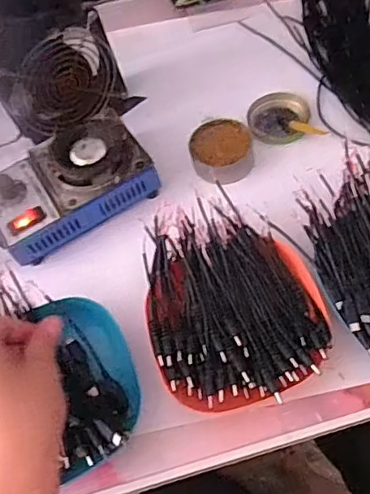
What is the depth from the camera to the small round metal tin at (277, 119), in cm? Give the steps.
Opposite edges: (246, 118), (310, 118)
Physical span across the view ≈ 7.0 cm
Span in pixels = 310 - 246 = 64 px
Focal length ≈ 530 px
Distance from the camera = focal length × physical span / span in pixels = 530 × 7.0 / 64 = 58.0 cm
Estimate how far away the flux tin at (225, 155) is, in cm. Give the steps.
Opposite edges: (188, 151), (253, 151)
Physical span across the view ≈ 6.6 cm
Span in pixels = 253 - 188 = 65 px
Distance from the camera = focal length × physical span / span in pixels = 530 × 6.6 / 65 = 53.8 cm
